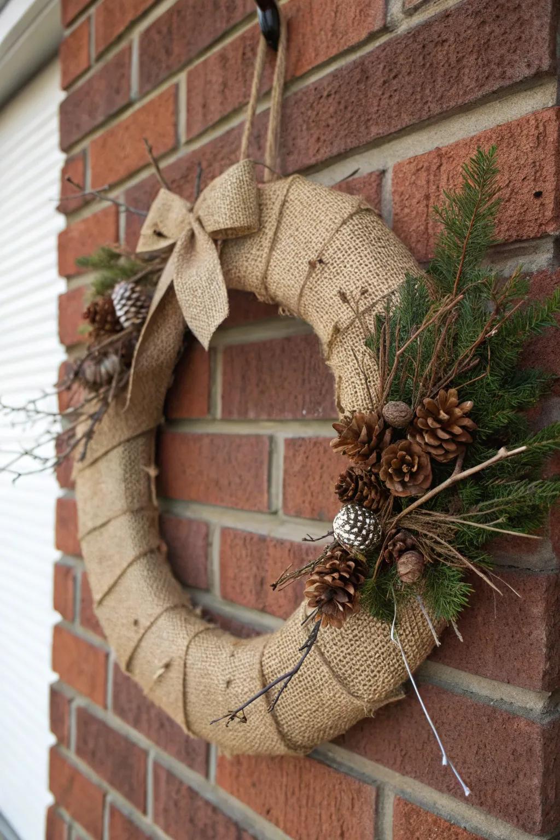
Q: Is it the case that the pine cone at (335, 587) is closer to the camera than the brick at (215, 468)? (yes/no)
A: yes
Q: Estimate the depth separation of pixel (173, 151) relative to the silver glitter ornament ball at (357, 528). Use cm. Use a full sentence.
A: How much farther pixel (173, 151) is than the silver glitter ornament ball at (357, 528) from the camera: 33.9 cm.
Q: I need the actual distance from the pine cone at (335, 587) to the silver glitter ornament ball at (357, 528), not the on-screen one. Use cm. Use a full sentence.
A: The distance of the pine cone at (335, 587) from the silver glitter ornament ball at (357, 528) is about 4.3 cm.
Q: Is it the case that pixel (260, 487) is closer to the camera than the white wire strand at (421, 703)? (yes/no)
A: no
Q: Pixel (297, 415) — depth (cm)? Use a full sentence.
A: The z-distance from the camera to pixel (297, 415) is 77.5 cm.
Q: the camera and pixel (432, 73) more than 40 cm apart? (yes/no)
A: yes
